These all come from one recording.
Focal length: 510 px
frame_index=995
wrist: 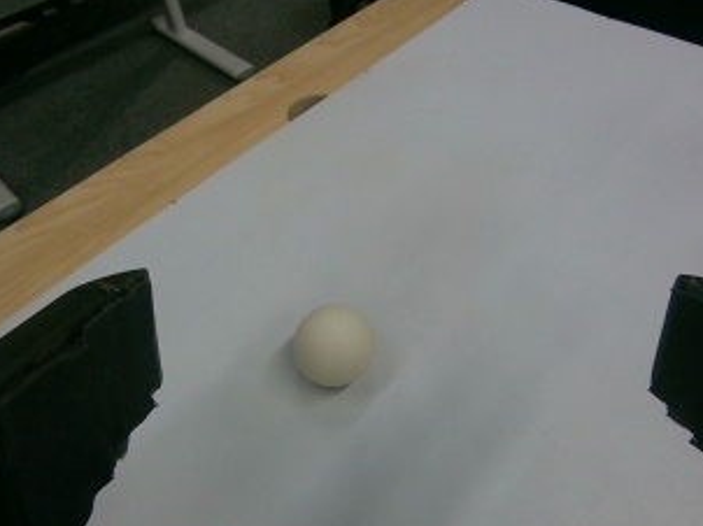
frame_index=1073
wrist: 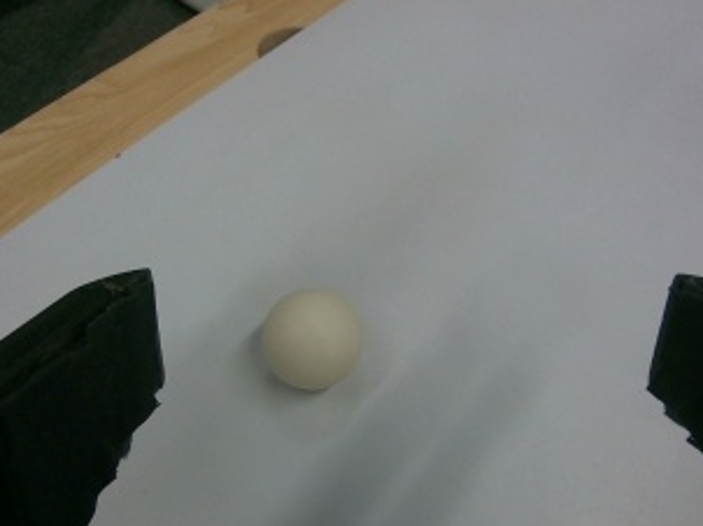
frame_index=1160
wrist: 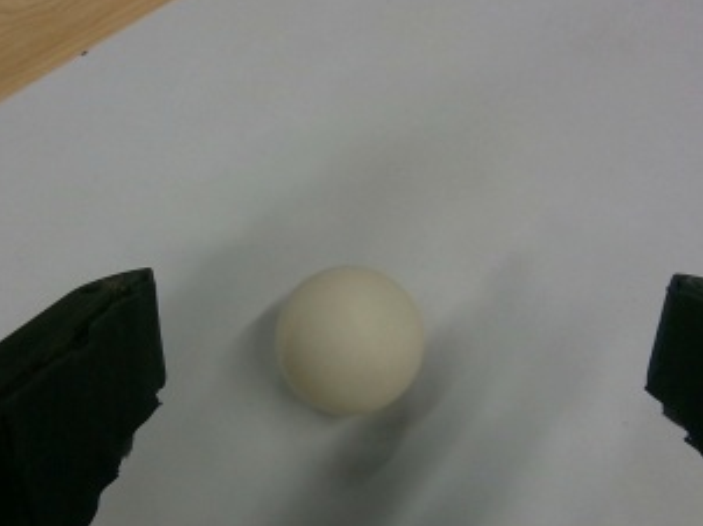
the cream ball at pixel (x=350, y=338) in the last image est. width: 3.8 centimetres
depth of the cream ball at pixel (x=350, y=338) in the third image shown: 12.4 centimetres
